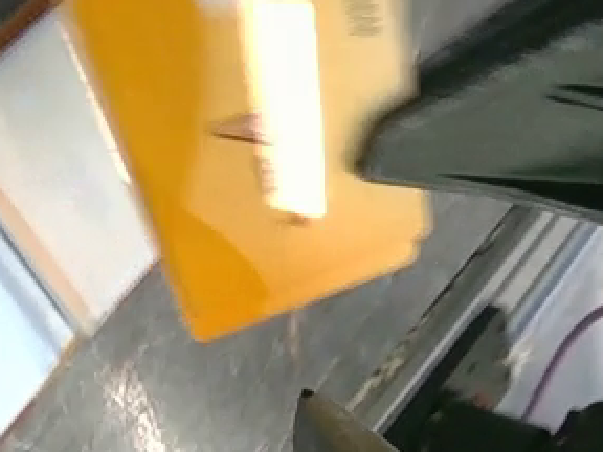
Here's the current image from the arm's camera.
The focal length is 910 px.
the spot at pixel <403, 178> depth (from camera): 19 cm
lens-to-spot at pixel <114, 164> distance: 29 cm
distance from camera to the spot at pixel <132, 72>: 15 cm
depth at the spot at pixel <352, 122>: 18 cm
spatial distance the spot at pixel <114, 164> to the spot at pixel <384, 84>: 14 cm
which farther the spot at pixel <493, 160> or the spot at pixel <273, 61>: The spot at pixel <493, 160>
